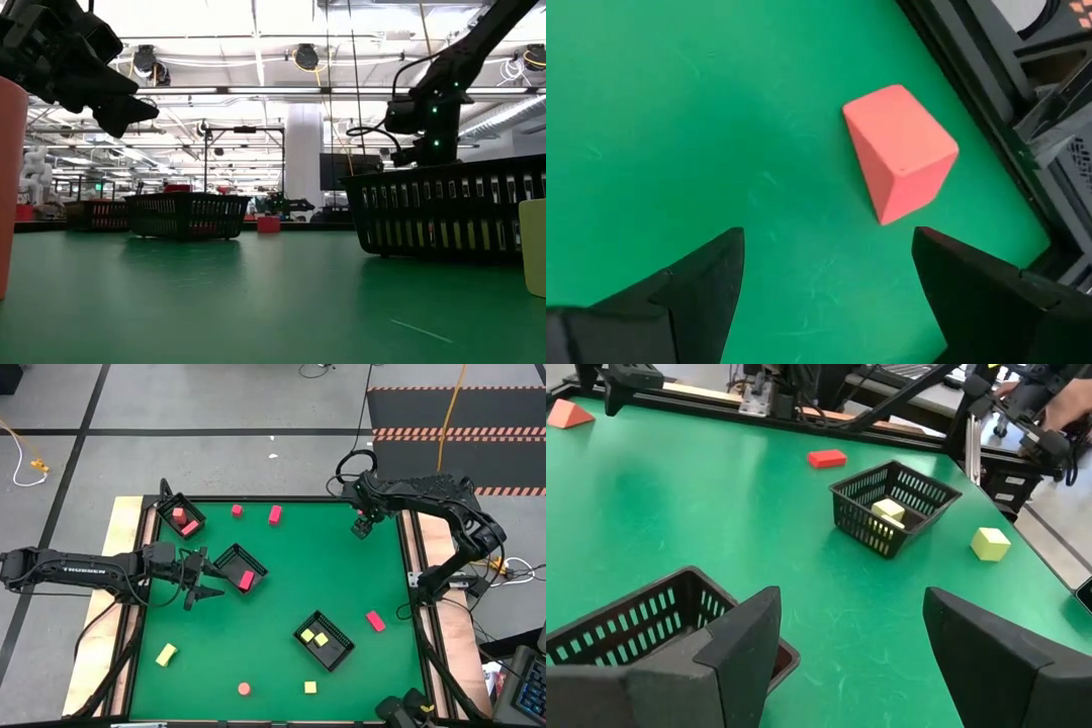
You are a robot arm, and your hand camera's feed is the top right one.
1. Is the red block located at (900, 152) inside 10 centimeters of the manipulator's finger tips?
yes
